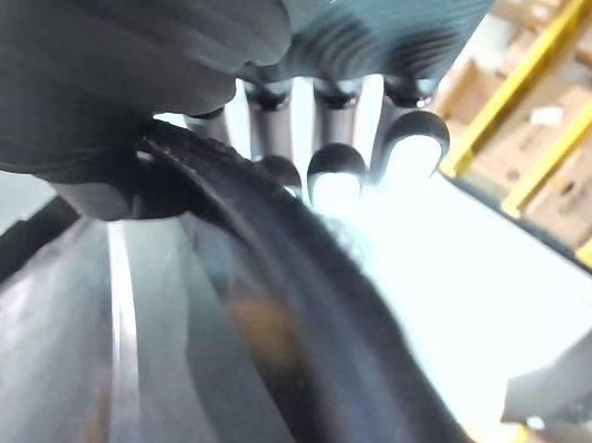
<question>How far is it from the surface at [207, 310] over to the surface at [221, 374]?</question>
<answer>around 0.6 inches</answer>
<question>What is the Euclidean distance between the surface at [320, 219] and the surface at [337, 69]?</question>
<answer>around 1.8 inches</answer>
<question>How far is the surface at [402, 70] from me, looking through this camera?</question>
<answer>around 3.6 inches</answer>
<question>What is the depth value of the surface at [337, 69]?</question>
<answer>around 3.7 inches</answer>
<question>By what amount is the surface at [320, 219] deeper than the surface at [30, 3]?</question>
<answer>around 1.6 inches</answer>
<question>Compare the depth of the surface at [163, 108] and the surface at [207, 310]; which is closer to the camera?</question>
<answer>the surface at [163, 108]</answer>
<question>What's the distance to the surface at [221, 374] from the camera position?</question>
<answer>around 3.3 inches</answer>
